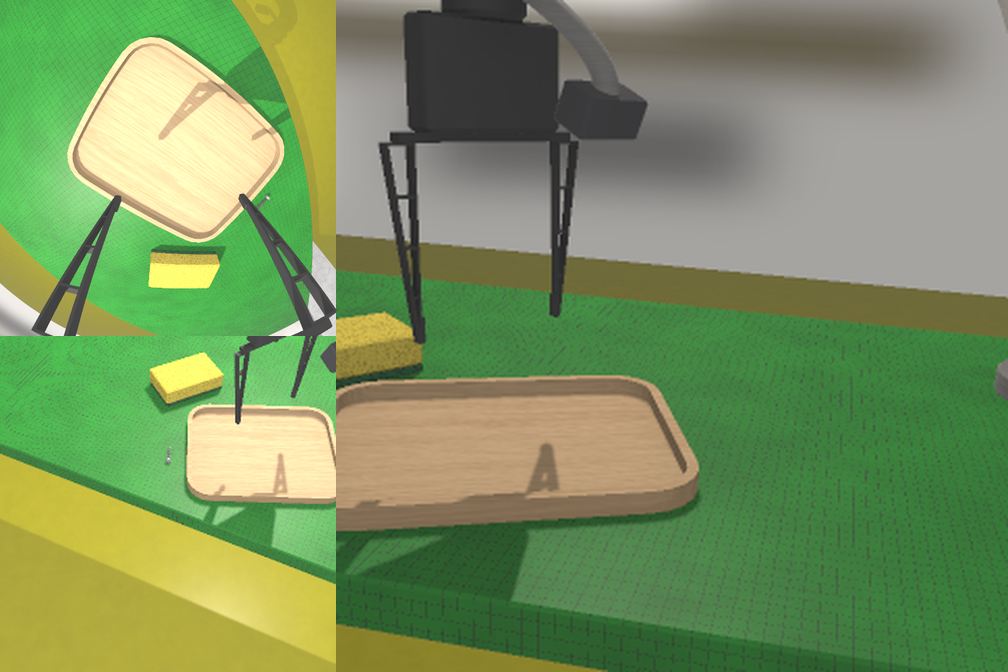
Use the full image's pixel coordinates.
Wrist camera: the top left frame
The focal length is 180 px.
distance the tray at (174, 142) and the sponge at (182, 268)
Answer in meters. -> 0.187m
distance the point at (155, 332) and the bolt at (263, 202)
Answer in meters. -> 0.569m
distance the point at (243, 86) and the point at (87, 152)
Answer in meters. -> 0.201m
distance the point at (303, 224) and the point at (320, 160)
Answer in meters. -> 1.442m
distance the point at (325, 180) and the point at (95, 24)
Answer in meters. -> 1.984m
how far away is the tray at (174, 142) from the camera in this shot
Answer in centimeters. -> 20.5cm
